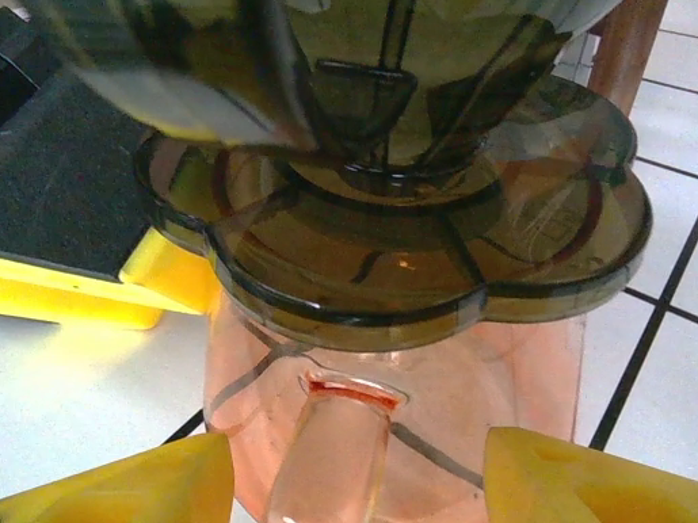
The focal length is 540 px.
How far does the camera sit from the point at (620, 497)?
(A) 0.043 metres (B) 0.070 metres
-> B
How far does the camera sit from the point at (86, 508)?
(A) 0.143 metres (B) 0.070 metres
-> B
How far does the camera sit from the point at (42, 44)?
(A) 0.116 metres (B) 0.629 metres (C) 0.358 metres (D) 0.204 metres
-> A
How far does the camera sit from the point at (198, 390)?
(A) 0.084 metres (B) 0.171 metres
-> B
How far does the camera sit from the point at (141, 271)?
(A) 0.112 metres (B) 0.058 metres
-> A
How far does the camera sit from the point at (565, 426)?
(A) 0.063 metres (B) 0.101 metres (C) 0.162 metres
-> C
